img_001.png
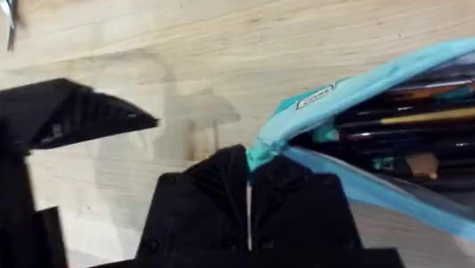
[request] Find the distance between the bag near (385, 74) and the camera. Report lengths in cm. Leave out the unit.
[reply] 20.7
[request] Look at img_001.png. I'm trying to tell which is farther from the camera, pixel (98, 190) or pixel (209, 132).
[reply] pixel (98, 190)
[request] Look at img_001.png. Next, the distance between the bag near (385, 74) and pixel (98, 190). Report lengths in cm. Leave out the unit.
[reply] 38.9
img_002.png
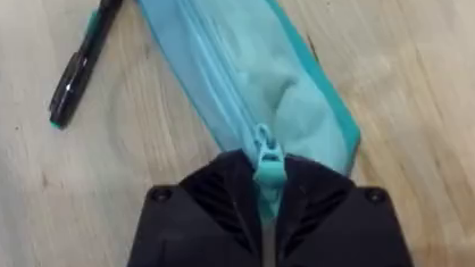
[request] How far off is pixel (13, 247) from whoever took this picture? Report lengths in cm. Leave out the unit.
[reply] 30.0
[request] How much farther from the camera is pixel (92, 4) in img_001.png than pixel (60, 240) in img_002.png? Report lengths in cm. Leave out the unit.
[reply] 17.0
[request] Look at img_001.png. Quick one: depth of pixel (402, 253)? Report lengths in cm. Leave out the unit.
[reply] 26.0
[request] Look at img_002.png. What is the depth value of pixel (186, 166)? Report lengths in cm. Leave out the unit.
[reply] 29.0
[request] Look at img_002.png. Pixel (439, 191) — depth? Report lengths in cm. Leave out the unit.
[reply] 26.0
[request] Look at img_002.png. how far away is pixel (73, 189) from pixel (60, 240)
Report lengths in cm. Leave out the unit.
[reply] 3.5
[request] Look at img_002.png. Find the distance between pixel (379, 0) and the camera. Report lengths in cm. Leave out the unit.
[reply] 28.9
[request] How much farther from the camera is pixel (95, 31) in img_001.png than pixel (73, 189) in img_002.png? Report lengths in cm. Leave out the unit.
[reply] 16.0
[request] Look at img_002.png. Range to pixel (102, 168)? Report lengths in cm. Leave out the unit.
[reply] 30.0
